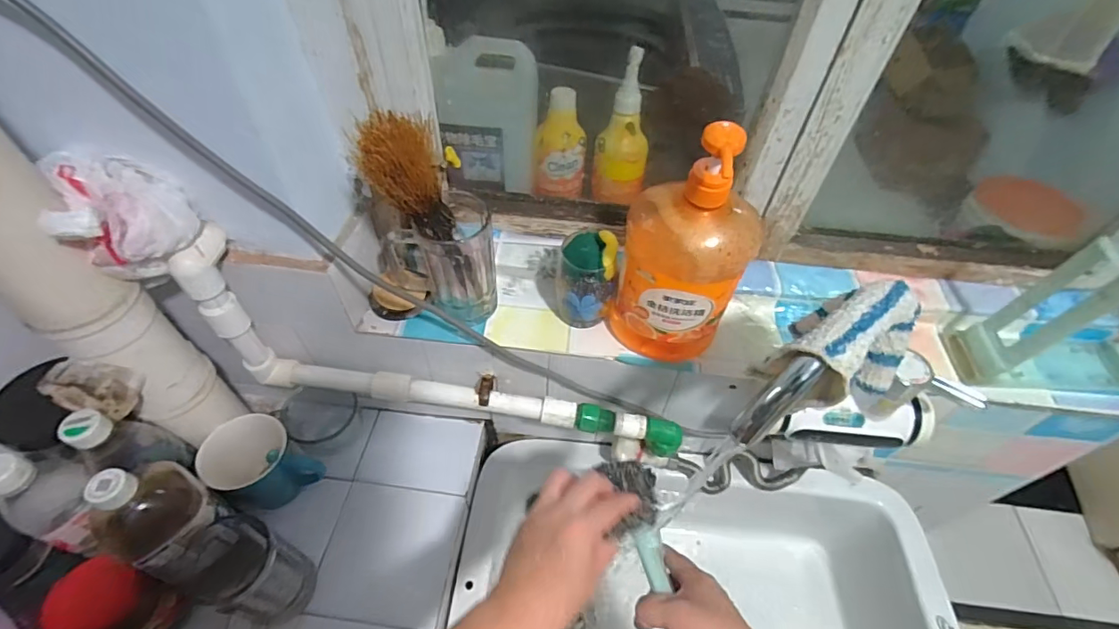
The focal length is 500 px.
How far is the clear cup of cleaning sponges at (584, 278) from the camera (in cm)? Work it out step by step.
Endpoints: (588, 229), (584, 328)
Actual span ≈ 11.0 cm
Span in the image = √((588 − 584)² + (328 − 229)²) = 99 px
Depth = focal length × actual span ÷ span in the image = 500 × 11.0 ÷ 99 = 55.6 cm
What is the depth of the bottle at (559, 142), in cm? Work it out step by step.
Endpoints: (565, 86), (556, 197)
Actual span ≈ 13.7 cm
Span in the image = √((565 − 556)² + (197 − 86)²) = 111 px
Depth = focal length × actual span ÷ span in the image = 500 × 13.7 ÷ 111 = 61.7 cm
